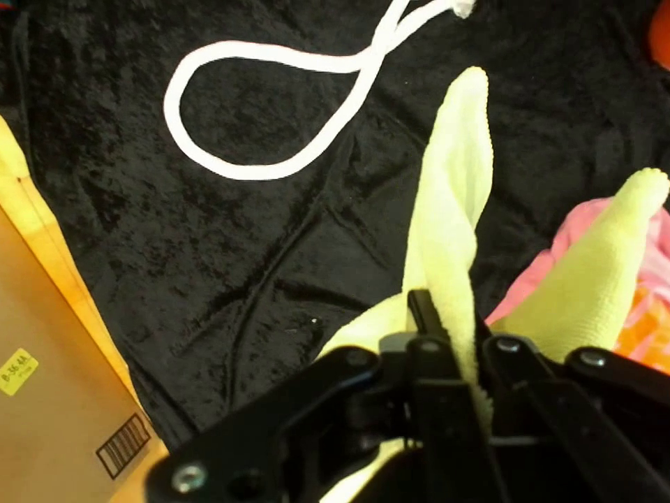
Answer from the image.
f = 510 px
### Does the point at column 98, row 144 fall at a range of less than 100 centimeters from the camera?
yes

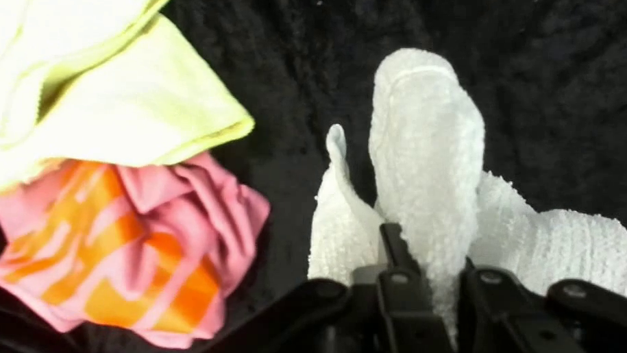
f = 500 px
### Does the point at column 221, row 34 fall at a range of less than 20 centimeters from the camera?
no

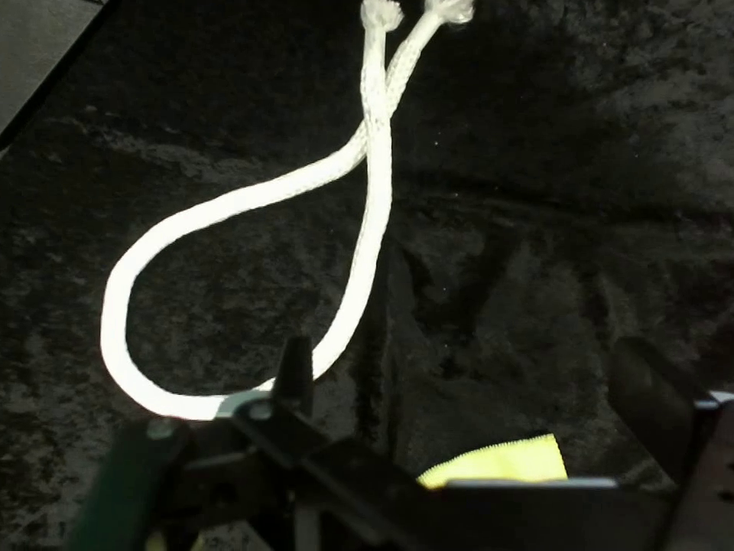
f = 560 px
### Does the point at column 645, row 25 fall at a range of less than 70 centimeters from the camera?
yes

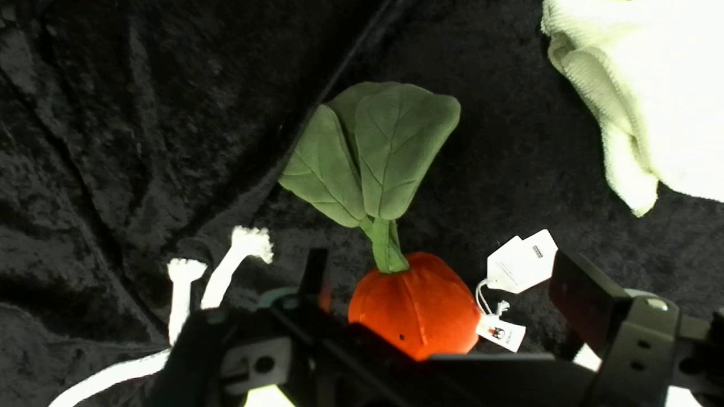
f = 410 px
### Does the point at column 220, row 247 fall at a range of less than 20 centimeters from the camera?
no

